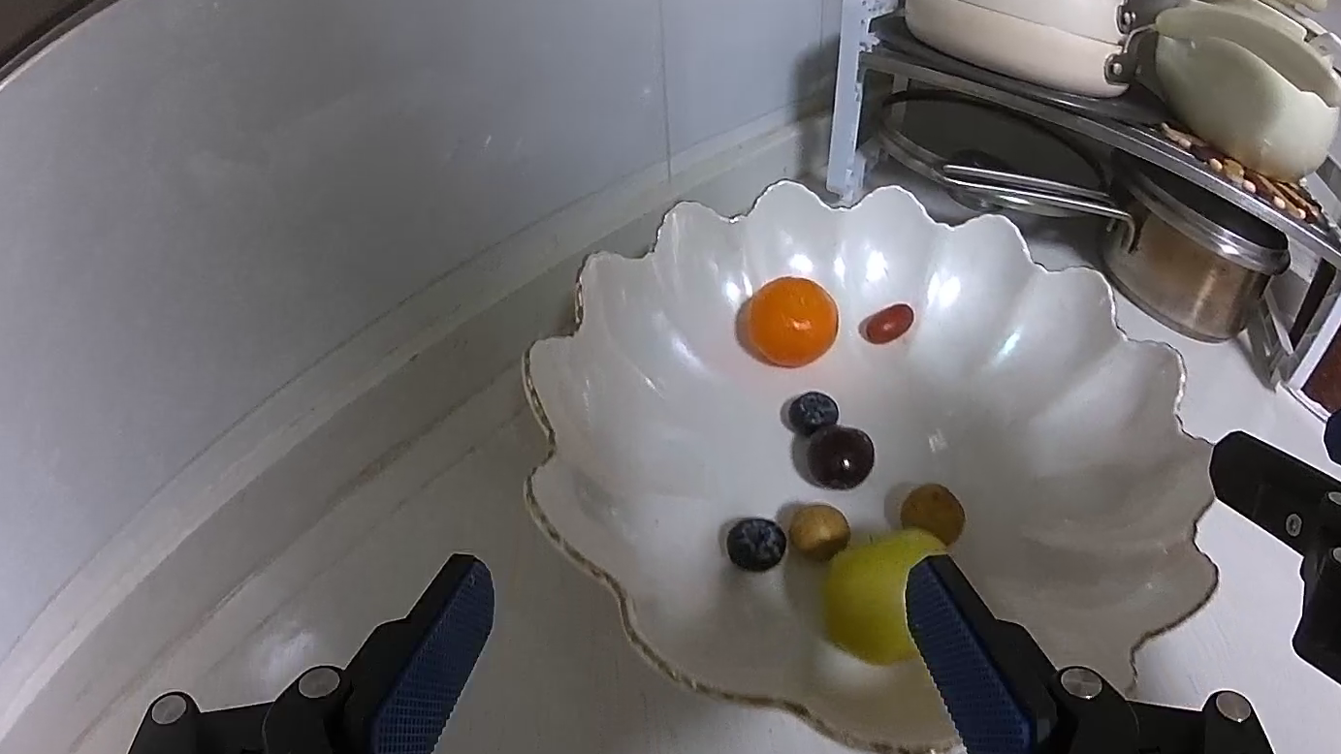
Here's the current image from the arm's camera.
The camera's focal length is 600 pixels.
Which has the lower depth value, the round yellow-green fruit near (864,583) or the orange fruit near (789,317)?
The round yellow-green fruit.
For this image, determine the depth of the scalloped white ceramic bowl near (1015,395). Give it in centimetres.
About 27.4 centimeters.
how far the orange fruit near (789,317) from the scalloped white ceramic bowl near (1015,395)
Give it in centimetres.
About 12.5 centimeters.
